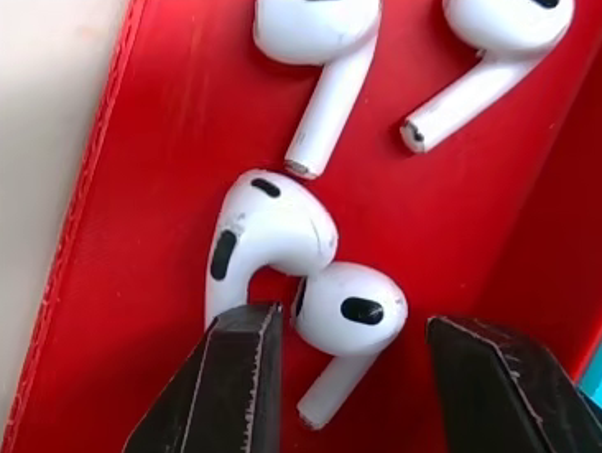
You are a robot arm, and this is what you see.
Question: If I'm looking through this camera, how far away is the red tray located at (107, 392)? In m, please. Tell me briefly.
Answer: 0.107 m, roughly.

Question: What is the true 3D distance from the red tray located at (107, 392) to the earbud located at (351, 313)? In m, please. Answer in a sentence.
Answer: The distance is about 0.043 m.

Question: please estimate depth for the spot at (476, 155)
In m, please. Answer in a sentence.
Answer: I'd say 0.108 m.

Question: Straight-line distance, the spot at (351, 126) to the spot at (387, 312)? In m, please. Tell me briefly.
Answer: About 0.029 m.

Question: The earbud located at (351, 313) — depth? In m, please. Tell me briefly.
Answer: Depth: 0.099 m.

